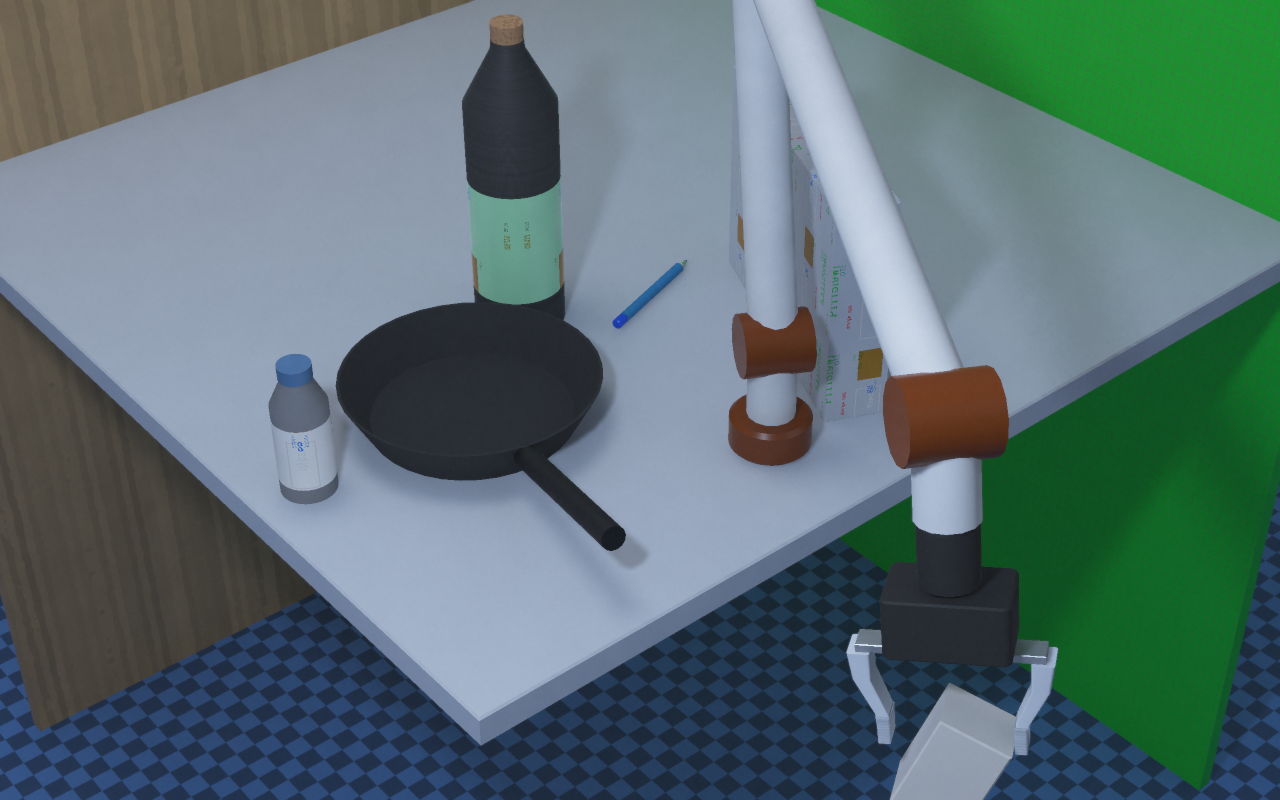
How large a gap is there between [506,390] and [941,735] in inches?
26.67

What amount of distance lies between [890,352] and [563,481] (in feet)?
1.516

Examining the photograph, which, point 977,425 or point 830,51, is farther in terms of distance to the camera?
point 830,51

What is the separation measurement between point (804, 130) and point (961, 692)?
408mm

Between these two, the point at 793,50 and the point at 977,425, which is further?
the point at 793,50

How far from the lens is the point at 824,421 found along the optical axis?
1.799m

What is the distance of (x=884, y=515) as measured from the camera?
9.246 ft

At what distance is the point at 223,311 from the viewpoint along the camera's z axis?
1.953 m

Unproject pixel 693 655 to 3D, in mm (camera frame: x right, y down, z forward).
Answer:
(74, 351, 2728)

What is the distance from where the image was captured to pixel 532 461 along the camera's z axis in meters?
1.677

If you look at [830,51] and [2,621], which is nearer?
[830,51]

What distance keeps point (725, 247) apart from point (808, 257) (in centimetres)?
28.8

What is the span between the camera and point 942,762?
50.80 inches

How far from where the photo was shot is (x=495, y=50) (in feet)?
5.797

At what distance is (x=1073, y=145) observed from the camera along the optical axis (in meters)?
2.216

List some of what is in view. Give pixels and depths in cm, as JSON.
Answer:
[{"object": "block", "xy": [956, 750], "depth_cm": 128.4}, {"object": "pen", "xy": [648, 295], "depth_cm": 195.6}]

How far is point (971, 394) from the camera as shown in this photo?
118.9 cm

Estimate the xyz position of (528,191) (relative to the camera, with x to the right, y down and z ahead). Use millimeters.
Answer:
(-102, -191, 1818)
